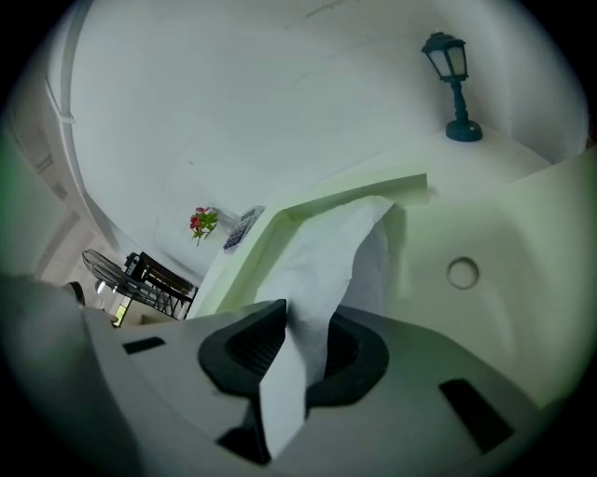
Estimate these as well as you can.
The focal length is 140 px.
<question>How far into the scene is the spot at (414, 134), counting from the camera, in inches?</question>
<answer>~8.0 inches.</answer>
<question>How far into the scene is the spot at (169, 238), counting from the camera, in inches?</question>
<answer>~28.1 inches.</answer>
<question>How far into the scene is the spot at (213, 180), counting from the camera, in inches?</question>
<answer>~14.6 inches.</answer>
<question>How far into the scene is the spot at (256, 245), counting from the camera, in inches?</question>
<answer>~7.3 inches.</answer>
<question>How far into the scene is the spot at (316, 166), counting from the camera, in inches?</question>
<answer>~12.0 inches.</answer>
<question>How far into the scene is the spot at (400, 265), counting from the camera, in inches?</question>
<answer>~4.5 inches.</answer>
